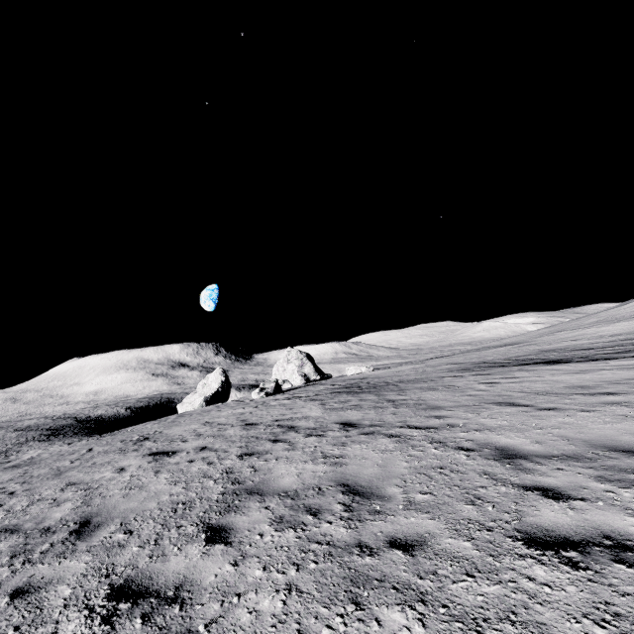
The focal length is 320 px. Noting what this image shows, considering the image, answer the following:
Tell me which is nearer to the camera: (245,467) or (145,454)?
(245,467)

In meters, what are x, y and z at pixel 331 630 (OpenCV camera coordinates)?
(0.11, 2.39, 2.42)

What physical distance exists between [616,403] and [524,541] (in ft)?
19.3

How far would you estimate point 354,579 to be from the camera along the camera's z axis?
2896mm

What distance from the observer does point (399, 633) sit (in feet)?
7.60

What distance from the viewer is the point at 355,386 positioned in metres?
18.4

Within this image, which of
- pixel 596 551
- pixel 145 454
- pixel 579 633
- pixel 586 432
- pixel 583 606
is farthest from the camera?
pixel 145 454

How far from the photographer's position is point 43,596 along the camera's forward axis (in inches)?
129

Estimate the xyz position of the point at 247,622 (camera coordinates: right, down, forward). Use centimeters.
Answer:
(-57, 251, 260)

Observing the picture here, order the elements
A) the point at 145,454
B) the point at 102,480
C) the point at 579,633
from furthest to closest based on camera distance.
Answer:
1. the point at 145,454
2. the point at 102,480
3. the point at 579,633

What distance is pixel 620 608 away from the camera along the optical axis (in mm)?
2258

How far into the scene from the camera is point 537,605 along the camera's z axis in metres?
2.37

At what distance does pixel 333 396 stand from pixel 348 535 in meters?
11.7

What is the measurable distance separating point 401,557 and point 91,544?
4.05 m

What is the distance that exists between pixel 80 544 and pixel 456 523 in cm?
485

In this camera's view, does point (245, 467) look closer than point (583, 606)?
No

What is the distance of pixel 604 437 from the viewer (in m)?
5.22

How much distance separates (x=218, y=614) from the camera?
2.73 m

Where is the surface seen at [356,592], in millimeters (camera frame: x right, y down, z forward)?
(338, 2383, 2738)

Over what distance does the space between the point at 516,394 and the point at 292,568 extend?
8.49 meters

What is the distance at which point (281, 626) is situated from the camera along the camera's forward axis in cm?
252

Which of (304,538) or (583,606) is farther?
(304,538)

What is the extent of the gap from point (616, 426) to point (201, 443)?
9799mm
